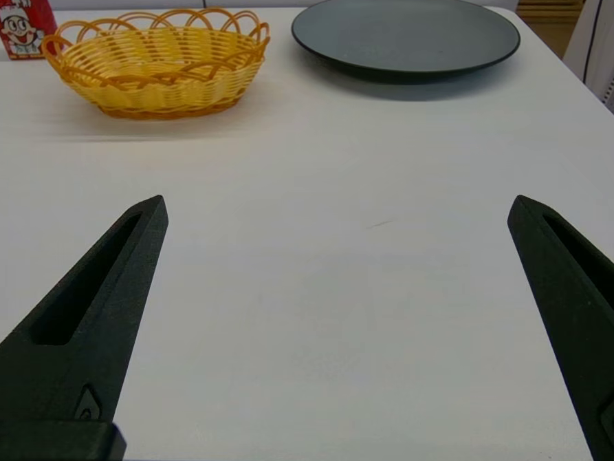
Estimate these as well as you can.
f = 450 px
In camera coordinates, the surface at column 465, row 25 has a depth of 52.5 cm.
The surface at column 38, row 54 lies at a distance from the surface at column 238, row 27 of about 23.1 cm.
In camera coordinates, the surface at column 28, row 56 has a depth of 47.8 cm.
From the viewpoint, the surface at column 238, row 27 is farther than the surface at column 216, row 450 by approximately 23.3 cm.
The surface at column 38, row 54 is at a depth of 47.9 cm.
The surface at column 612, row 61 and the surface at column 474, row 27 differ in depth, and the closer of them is the surface at column 474, row 27.
